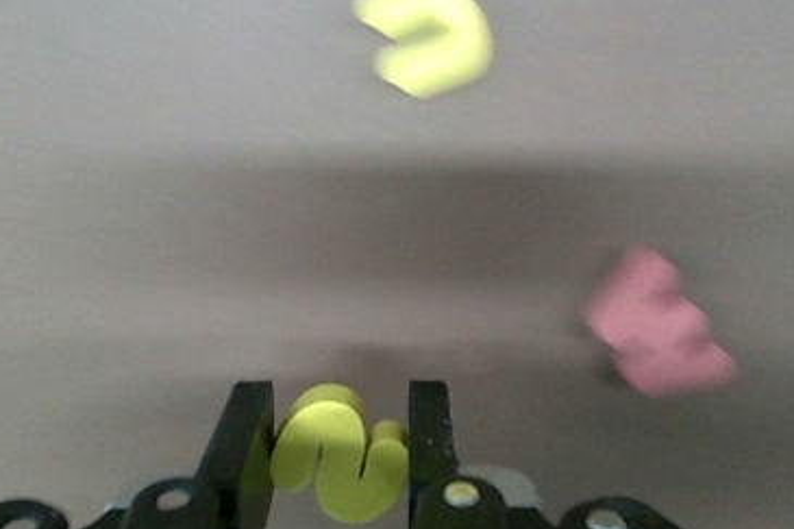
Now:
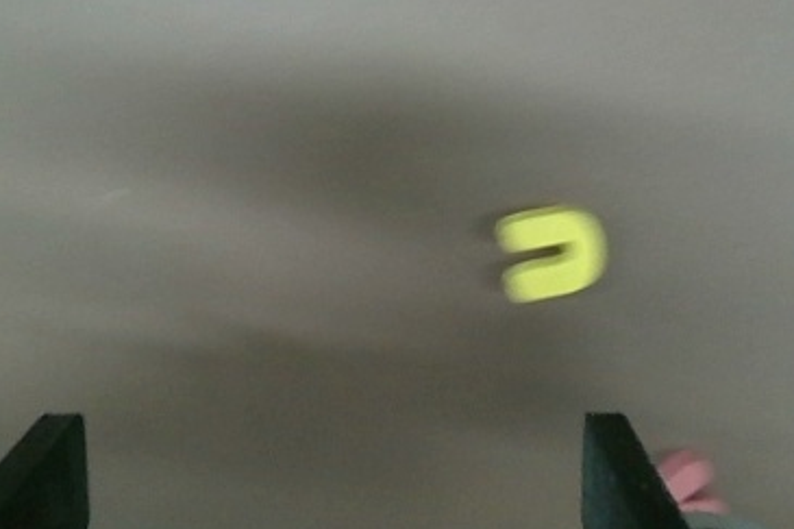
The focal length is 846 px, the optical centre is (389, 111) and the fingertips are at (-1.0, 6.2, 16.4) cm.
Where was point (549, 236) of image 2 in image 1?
[415, 10]
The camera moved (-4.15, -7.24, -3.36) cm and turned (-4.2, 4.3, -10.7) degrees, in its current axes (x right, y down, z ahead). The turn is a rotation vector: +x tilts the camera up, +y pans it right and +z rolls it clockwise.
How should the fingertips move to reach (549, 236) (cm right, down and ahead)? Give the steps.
In image 1: (415, 10)
Lens distortion: small
Without the rotation = (415, 10) rotated by (4.2, -4.3, 10.7) degrees = (376, -52)
Parallax in y = -52 - 236 = -288 px
Pixels from centre = -52 - 111 = -163 px
Depth = (focal length · move down - pixels from centre · move ahead) / parallax = (846 · (-7.24) - (-163) · (-3.36)) / (-288) = (-6125.04 - 547.68) / (-288) = -6672.72 / (-288) = 23.2 cm
Right of the camera = (x - centre x) · depth / focal length = (549 - 389) · 23.2 / 846 = 4.4 cm
Down from the camera = (y - centre y) · depth / focal length = (236 - 111) · 23.2 / 846 = 3.4 cm
Offset = (right, down, depth) - fingertips = (4.4, 3.4, 23.2) - (-1.0, 6.2, 16.4) = (5.4, -2.8, 6.8) cm
Between the fingers? no
